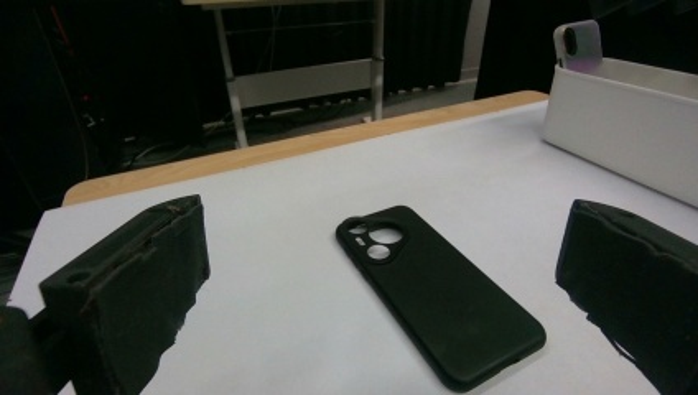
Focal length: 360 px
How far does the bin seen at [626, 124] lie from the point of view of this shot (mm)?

367 mm

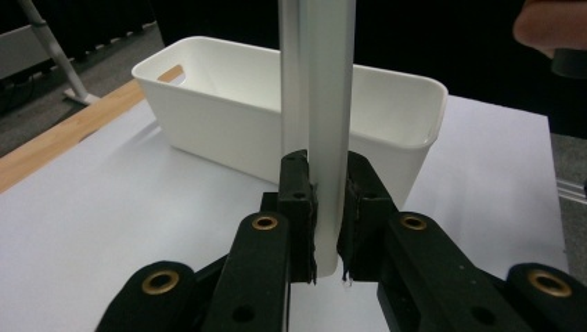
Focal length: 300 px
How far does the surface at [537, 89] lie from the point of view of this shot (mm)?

652 mm

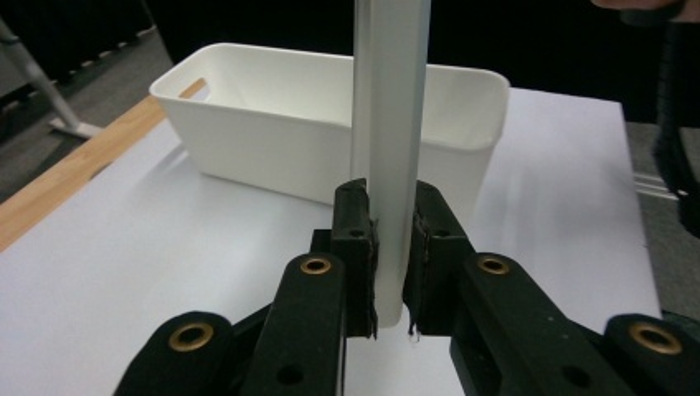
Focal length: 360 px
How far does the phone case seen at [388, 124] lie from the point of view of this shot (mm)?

68 mm

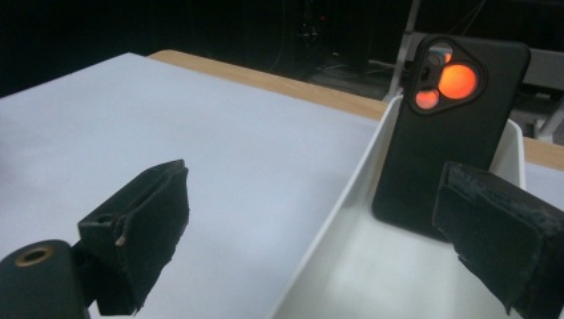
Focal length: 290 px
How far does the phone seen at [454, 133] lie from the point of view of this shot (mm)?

217 mm

